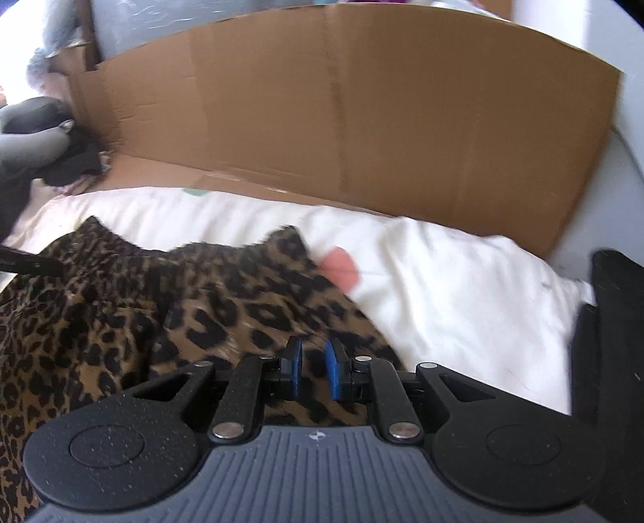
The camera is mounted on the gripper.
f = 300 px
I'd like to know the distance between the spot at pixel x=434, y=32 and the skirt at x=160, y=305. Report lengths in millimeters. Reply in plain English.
Approximately 291 mm.
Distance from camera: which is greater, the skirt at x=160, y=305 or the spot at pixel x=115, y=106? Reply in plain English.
That's the spot at pixel x=115, y=106.
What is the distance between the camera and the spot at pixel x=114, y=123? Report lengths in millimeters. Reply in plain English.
About 488 mm from the camera.
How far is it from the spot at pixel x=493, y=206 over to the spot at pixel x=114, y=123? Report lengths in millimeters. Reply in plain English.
Best guess: 723 mm.
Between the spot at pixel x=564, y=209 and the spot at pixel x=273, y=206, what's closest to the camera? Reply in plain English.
It's the spot at pixel x=564, y=209.
